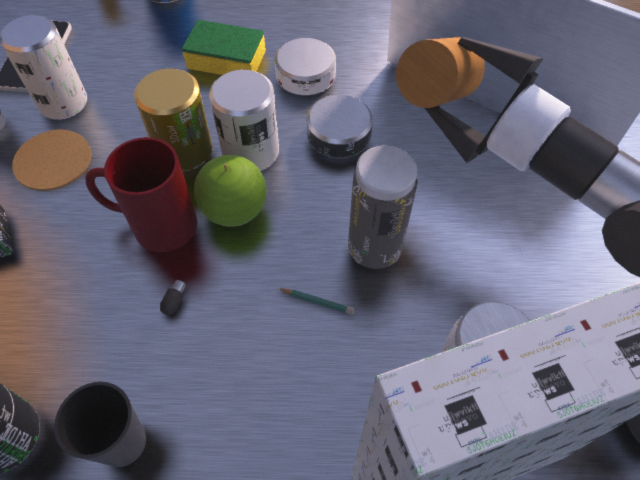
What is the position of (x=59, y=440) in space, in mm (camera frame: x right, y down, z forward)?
(-218, 168, 495)

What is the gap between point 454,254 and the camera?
2.265ft

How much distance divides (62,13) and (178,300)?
55.4 cm

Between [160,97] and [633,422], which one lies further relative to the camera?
[160,97]

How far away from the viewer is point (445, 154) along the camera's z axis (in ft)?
2.522

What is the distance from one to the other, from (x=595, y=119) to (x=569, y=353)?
498 millimetres

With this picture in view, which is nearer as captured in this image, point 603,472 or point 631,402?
point 631,402

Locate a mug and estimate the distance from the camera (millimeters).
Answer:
(153, 209), 620 millimeters

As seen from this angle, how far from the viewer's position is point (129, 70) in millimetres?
850

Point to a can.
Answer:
[246, 116]

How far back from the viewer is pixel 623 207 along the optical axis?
503 mm

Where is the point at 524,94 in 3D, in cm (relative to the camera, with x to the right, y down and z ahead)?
(18.3, -13.0, 52.9)

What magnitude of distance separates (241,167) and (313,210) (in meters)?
0.110

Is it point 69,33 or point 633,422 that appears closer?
point 633,422

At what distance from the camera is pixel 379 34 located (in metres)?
0.890

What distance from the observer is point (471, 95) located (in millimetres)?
808

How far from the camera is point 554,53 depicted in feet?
2.229

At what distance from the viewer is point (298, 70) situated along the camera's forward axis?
0.800m

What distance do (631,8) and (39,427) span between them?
99.6cm
